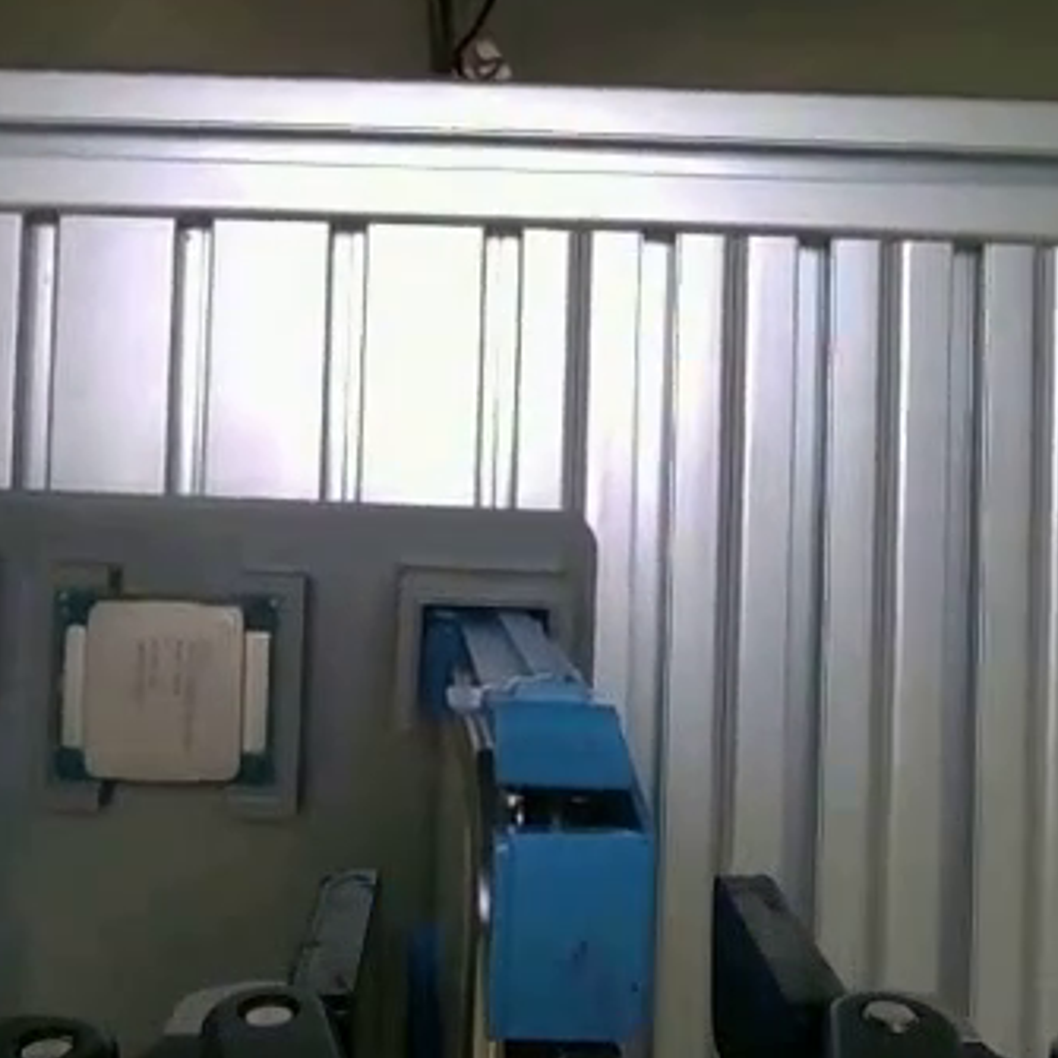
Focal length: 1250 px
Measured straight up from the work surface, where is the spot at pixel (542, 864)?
160 millimetres
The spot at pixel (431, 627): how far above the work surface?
27 millimetres
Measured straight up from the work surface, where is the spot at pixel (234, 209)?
0 millimetres
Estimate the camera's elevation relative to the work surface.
314 millimetres
